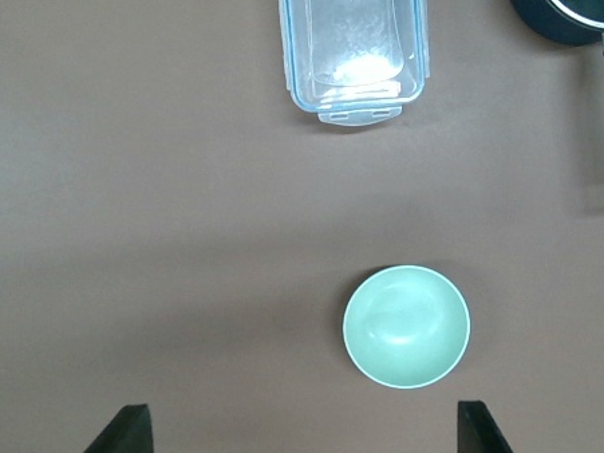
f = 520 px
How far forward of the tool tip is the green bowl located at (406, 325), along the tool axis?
41.8 cm.
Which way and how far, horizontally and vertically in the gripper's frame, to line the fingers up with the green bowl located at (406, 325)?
Right by 9.1 cm; down by 10.5 cm.
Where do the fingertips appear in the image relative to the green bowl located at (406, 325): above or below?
Below.
